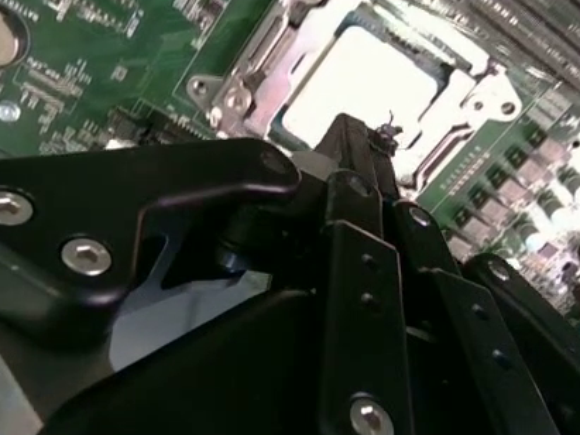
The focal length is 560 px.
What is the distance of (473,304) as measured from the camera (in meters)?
0.094

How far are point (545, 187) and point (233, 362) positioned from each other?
17.9cm

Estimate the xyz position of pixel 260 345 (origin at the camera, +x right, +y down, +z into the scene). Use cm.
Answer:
(-0.4, 1.7, 7.7)

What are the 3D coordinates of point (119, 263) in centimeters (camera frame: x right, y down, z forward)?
(-2.2, 0.6, 7.4)

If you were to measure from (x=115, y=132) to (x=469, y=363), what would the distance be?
144 mm

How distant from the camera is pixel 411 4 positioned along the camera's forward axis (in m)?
0.175

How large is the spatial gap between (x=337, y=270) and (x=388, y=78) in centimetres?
11.3

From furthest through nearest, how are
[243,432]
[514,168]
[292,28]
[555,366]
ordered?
[514,168], [292,28], [555,366], [243,432]

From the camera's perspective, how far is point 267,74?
184mm

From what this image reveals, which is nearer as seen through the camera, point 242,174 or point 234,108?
point 242,174

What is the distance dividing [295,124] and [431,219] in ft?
0.259

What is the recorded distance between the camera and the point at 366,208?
11.4 centimetres

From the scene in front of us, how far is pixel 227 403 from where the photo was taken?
2.64 inches

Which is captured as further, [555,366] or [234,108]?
[234,108]

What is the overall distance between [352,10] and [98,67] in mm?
88

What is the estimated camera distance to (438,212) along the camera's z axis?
219 mm

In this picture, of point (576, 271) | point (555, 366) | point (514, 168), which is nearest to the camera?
point (555, 366)

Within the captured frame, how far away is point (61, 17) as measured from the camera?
0.182 metres

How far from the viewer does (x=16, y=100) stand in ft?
0.651

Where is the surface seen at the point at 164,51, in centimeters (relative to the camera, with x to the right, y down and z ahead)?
(-4.2, -5.6, 18.8)

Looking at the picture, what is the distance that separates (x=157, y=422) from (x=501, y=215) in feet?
0.588

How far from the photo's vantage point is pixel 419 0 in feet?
0.573

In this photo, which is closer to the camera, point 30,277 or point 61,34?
point 30,277
